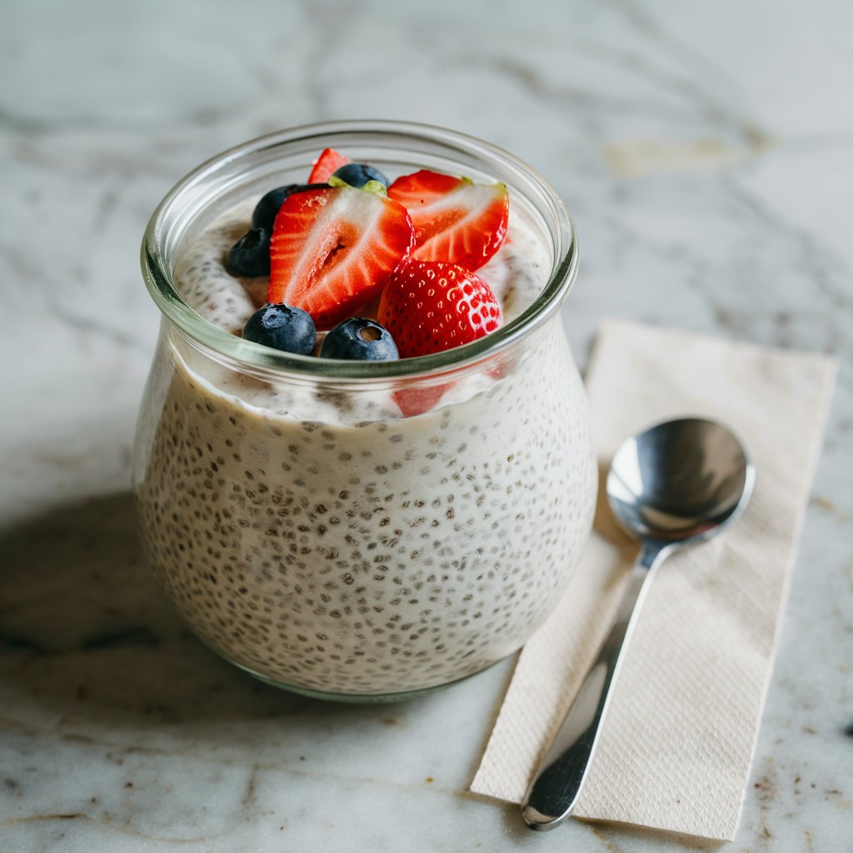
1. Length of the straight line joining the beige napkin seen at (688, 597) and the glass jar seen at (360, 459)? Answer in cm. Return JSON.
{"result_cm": 11.1}
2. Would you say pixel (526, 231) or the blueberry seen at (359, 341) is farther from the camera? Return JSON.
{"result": "pixel (526, 231)"}
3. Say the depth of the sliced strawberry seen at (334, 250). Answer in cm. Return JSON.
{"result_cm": 31.4}
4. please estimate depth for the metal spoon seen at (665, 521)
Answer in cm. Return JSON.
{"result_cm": 38.4}
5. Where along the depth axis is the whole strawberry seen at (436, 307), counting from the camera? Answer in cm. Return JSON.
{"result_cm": 29.6}
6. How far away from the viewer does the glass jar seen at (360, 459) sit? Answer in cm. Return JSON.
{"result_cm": 29.4}
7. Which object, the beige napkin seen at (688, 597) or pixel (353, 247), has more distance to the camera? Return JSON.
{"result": "beige napkin seen at (688, 597)"}
